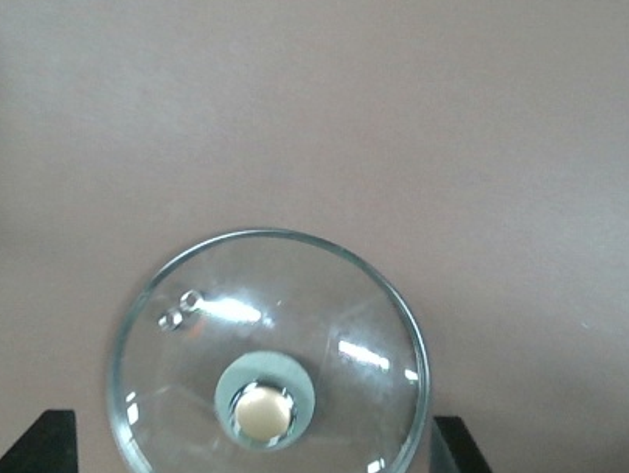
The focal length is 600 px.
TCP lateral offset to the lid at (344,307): 5 cm to the right
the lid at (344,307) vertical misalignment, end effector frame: 3 cm down
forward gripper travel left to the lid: 29 cm
